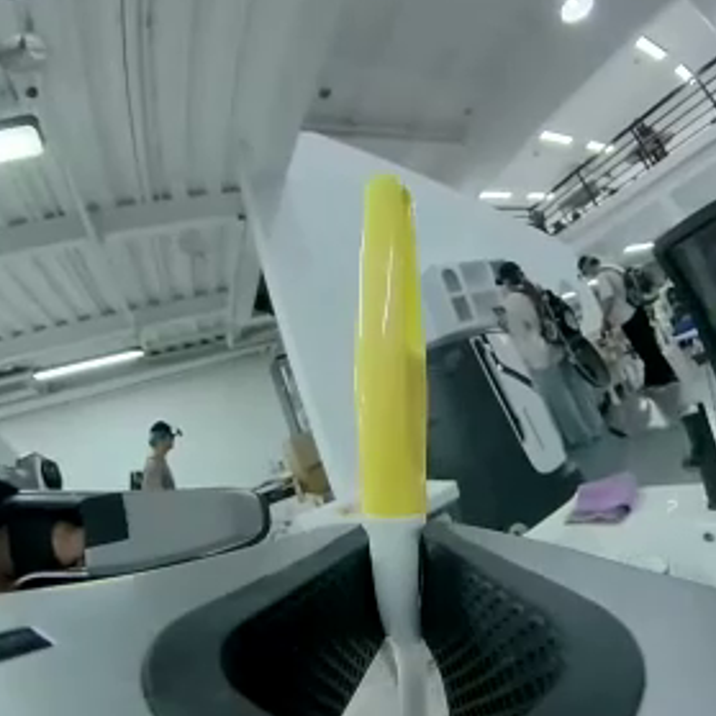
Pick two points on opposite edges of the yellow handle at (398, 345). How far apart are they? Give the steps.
True size ≈ 1.6 cm
Endpoints: (358, 345), (424, 345)
Apparent size = 424 - 358 = 66 px
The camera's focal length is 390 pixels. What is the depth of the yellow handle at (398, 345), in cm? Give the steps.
Depth = focal length * true size / apparent size = 390 * 1.6 / 66 = 9.5 cm
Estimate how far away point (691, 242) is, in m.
0.806
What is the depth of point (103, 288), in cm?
291.0
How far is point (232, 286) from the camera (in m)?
3.501
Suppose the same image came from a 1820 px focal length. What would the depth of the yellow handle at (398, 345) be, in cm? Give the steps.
Depth = focal length * true size / apparent size = 1820 * 1.6 / 66 = 44.1 cm
